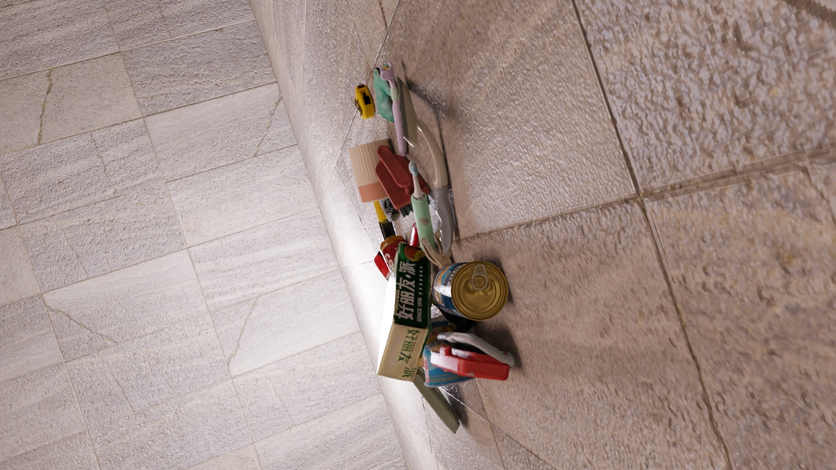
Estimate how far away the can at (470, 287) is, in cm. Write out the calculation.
Opposite edges: (431, 290), (508, 290)
Real span ≈ 10.3 cm
Span in pixels = 508 - 431 = 77 px
Focal length ≈ 600 px
Distance = focal length * real span / span in pixels = 600 * 10.3 / 77 = 80.3 cm
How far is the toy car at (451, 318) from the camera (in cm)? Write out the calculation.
Opposite edges: (431, 296), (475, 326)
Real span ≈ 8.4 cm
Span in pixels = sqrt((475 - 431)^2 + (326 - 296)^2) = 53 px
Distance = focal length * real span / span in pixels = 600 * 8.4 / 53 = 95.1 cm
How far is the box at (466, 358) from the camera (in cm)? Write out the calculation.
Opposite edges: (430, 350), (508, 375)
Real span ≈ 12.2 cm
Span in pixels = sqrt((508 - 430)^2 + (375 - 350)^2) = 82 px
Distance = focal length * real span / span in pixels = 600 * 12.2 / 82 = 89.3 cm
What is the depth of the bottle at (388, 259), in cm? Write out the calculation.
Opposite edges: (374, 262), (418, 240)
Real span ≈ 10.0 cm
Span in pixels = sqrt((418 - 374)^2 + (262 - 240)^2) = 49 px
Distance = focal length * real span / span in pixels = 600 * 10.0 / 49 = 122.4 cm
